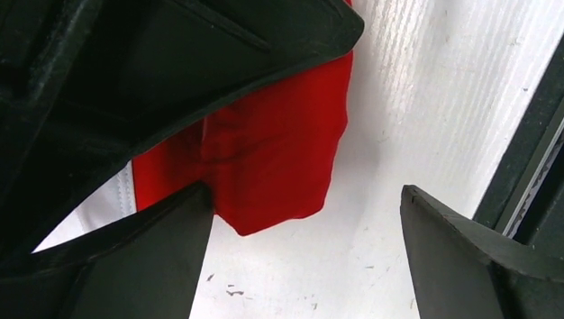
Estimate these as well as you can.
Q: Using depth, how far is pixel (416, 118) from pixel (183, 222)? Give it in millimetres. Leave out the unit.
A: 104
Q: How far into the scene is pixel (66, 205), counting from the camera? Give it in millimetres. Leave out the unit.
A: 90
Q: Depth check: is pixel (416, 118) in front of pixel (120, 67) from the camera's point of view? Reply YES or NO.
A: NO.
Q: Could you check if pixel (183, 222) is closer to the camera than 50 millimetres? Reply YES or NO.
A: NO.
Q: At what distance from the camera does pixel (305, 186) appear? Give it in millimetres. Leave out the unit.
A: 146
Q: Estimate the distance from the camera to pixel (282, 94). Give it in millimetres. Leave out the unit.
A: 129
Q: Find the distance between pixel (259, 135) and the camera. Give it in millimetres. Leave out the unit.
A: 135
